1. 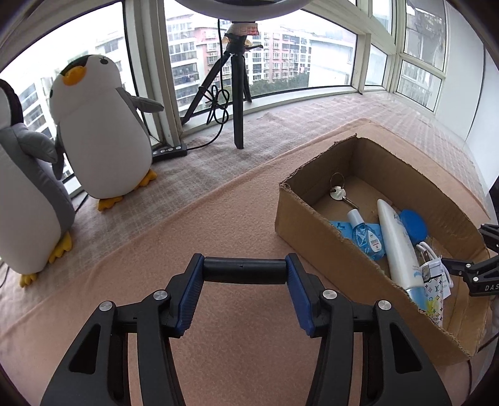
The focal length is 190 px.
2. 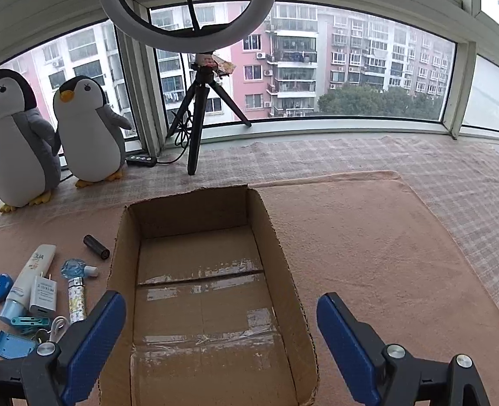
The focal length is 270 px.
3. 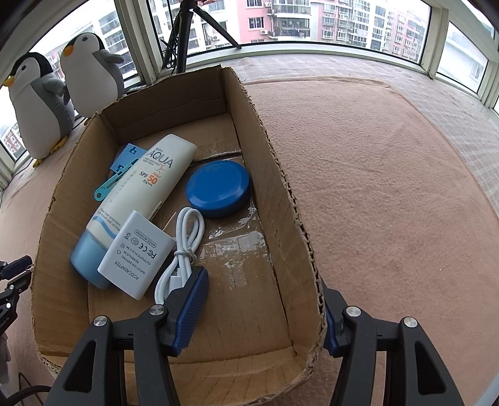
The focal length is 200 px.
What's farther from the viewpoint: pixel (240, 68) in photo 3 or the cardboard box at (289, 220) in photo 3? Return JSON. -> {"answer": "pixel (240, 68) in photo 3"}
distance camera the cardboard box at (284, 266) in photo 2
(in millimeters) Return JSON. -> {"answer_mm": 247}
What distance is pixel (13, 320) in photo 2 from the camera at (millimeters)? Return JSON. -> {"answer_mm": 205}
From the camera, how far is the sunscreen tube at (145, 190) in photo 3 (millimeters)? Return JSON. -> {"answer_mm": 137}
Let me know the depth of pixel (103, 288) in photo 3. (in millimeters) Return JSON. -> {"answer_mm": 110}
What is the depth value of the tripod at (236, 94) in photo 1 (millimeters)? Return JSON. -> {"answer_mm": 272}
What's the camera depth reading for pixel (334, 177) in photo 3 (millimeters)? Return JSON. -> {"answer_mm": 165}
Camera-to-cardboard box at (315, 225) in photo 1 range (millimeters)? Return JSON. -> {"answer_mm": 130}
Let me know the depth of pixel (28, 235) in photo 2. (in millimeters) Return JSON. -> {"answer_mm": 351}
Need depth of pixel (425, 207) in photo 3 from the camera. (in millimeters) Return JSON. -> {"answer_mm": 139}
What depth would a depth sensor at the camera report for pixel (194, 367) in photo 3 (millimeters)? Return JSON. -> {"answer_mm": 89}
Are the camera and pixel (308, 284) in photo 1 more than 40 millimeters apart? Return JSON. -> {"answer": true}
